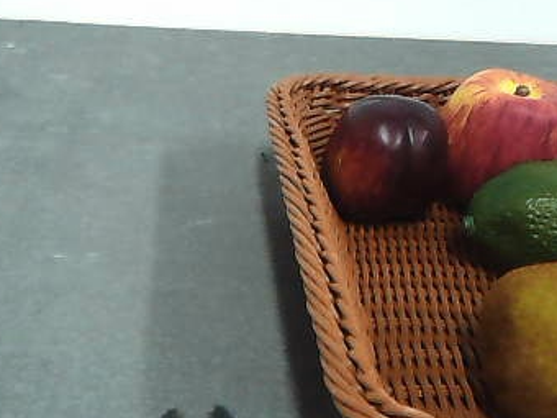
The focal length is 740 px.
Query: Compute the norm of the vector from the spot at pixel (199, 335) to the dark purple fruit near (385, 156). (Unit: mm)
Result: 130
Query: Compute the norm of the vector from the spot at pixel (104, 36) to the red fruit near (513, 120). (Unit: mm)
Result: 418
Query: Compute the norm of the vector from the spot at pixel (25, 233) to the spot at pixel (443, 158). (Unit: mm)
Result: 219
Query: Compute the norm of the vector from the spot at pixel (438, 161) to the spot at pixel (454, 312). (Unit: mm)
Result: 85
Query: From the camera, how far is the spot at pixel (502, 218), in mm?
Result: 350
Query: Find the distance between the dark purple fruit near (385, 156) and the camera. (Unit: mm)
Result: 375
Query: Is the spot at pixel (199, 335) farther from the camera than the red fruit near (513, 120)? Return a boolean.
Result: false
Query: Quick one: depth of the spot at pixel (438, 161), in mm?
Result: 390
